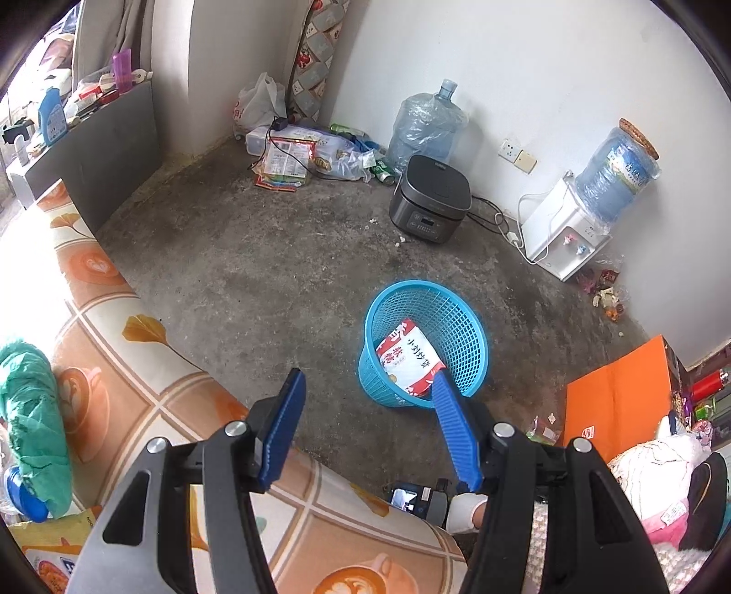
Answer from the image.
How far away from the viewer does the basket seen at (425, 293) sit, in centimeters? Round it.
Around 57 centimeters.
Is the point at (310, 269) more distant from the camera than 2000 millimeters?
No.
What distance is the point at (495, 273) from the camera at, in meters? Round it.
Around 0.98 meters.
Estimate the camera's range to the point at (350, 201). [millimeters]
Around 954 millimeters.
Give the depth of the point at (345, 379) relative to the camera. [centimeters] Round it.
Around 64 centimeters.
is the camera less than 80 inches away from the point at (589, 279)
Yes.
